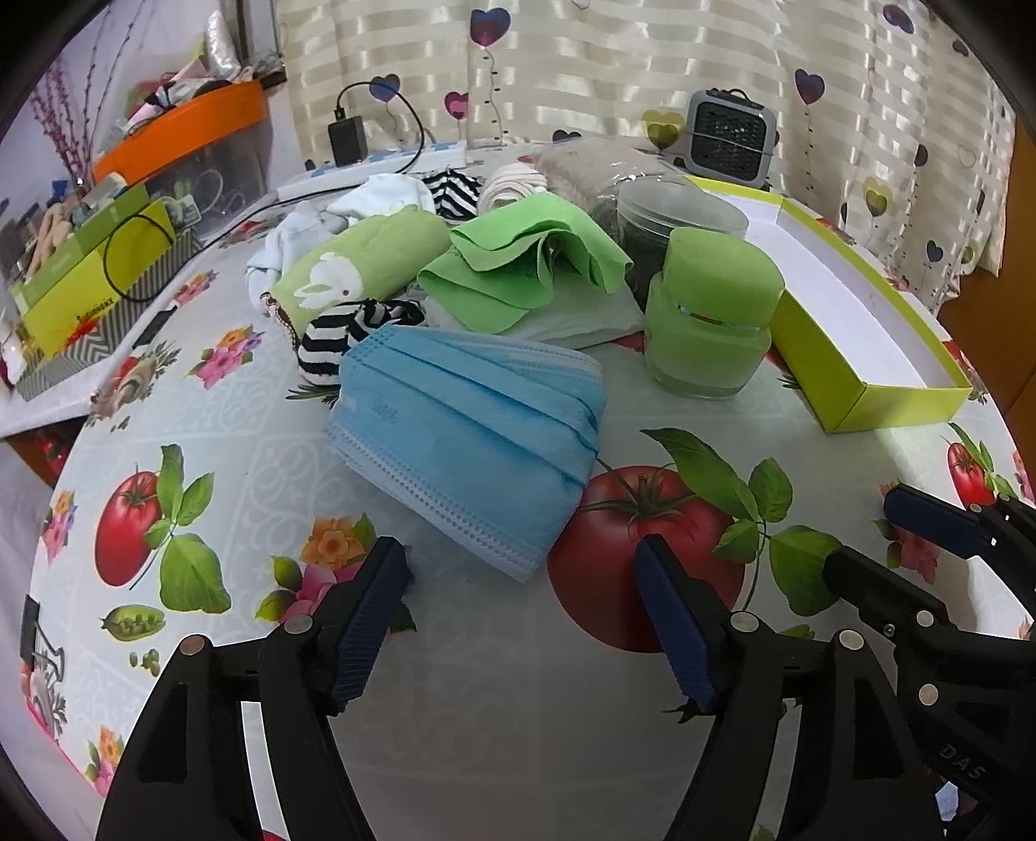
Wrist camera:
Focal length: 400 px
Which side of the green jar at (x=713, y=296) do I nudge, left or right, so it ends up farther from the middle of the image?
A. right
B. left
B. left
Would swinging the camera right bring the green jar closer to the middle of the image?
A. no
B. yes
B. yes
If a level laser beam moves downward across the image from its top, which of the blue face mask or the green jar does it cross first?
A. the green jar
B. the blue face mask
A. the green jar
